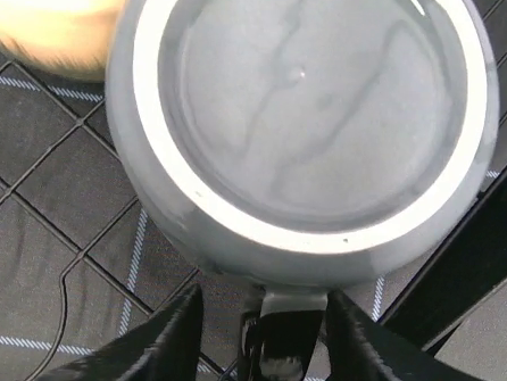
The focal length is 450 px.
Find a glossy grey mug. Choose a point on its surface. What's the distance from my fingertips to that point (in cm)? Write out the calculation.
Where the fingertips would meet: pixel (263, 300), depth ≈ 14.9 cm
Glossy grey mug: pixel (305, 118), depth ≈ 10.2 cm
Ahead = object depth - fingertip depth = 10.2 - 14.9 = -4.7 cm
Right of the fingertips ≈ 1.0 cm
Down from the fingertips ≈ -4.7 cm
Total distance = √(ahead² + right² + down²) = √((-4.7)² + 1.0² + (-4.7)²) = 6.7 cm
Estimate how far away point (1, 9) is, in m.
0.109
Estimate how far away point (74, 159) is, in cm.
19.1
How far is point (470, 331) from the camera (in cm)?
20.7
